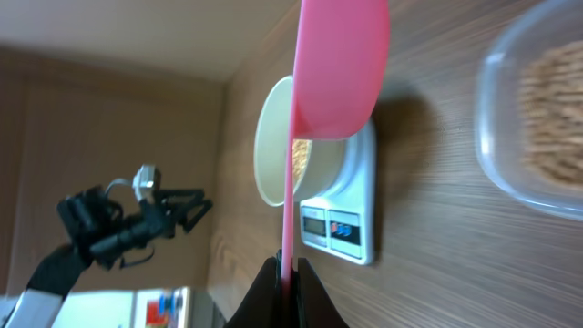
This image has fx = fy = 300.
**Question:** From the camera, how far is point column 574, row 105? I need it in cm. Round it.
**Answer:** Approximately 17 cm

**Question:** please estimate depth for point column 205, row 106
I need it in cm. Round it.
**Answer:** Approximately 112 cm

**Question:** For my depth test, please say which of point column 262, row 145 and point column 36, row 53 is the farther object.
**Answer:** Point column 36, row 53

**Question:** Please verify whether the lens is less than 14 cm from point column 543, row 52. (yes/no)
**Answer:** No

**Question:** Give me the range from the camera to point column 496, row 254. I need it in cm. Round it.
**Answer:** Approximately 23 cm

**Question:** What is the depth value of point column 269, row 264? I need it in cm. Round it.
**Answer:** Approximately 8 cm

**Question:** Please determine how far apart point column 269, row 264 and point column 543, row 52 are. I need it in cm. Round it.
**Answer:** Approximately 20 cm

